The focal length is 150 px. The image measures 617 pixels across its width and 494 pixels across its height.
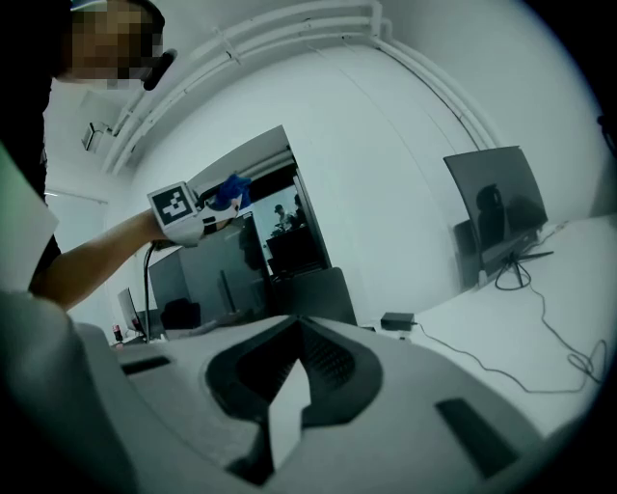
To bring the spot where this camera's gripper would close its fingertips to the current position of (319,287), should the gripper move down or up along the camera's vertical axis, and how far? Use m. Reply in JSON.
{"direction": "down", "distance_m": 0.081}

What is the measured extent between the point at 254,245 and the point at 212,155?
806mm

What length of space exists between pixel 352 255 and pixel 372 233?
0.116 m

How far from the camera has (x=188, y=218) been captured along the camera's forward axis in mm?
174

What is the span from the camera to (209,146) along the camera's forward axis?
75.9cm

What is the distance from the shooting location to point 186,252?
0.406 m

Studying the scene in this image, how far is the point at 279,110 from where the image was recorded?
2.158 ft

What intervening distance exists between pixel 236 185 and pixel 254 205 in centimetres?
74.7

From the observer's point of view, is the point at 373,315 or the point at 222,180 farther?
the point at 373,315

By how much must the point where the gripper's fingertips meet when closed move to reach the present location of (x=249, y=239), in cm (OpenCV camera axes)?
(-12.7, -6.9, 25.0)

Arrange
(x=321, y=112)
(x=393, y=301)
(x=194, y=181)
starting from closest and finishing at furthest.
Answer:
(x=393, y=301), (x=321, y=112), (x=194, y=181)

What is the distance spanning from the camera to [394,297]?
486 mm

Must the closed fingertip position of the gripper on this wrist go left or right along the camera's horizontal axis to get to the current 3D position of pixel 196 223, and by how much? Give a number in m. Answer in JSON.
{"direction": "left", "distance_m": 0.147}

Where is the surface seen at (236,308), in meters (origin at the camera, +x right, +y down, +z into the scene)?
(-0.178, 0.169, 0.361)

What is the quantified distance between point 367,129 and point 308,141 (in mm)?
293

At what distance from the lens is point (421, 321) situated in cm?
35.8

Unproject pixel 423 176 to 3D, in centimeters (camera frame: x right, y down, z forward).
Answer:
(53.1, -30.7, 49.4)

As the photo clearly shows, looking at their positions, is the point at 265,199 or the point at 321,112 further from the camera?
the point at 265,199

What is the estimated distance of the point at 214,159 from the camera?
726mm

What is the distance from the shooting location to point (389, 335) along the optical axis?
1.100 feet

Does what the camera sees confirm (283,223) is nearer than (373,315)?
No

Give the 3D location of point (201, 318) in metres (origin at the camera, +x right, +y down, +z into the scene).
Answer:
(-0.328, 0.236, 0.389)

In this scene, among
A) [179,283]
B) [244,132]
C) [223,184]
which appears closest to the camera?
[223,184]

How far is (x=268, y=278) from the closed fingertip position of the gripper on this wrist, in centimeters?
25.1

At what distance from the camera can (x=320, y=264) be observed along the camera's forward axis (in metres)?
0.876

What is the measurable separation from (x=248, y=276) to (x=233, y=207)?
186 mm

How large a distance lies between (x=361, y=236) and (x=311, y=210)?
1.255ft
